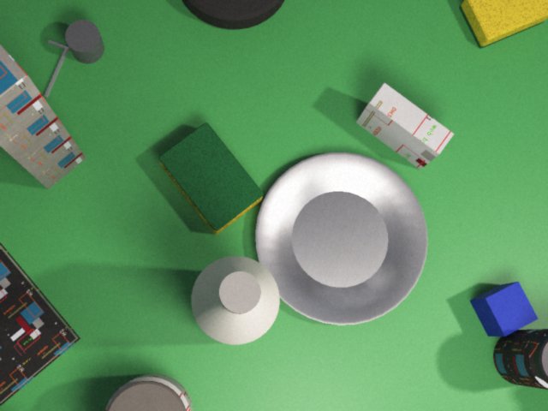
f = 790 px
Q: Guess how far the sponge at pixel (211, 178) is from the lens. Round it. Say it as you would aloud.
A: Eighty-five centimetres.
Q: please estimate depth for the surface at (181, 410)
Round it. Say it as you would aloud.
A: Seventy-four centimetres.
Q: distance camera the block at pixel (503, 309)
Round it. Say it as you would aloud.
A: Eighty-three centimetres.
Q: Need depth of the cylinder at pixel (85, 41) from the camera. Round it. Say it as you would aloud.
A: Eighty-six centimetres.
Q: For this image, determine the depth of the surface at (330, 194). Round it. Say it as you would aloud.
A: Eighty-nine centimetres.
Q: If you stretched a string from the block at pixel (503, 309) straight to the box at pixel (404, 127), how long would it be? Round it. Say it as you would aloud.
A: Twenty-two centimetres.
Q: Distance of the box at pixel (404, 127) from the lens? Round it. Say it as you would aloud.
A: Eighty-three centimetres.
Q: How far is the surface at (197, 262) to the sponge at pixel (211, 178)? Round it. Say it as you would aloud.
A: Nine centimetres.
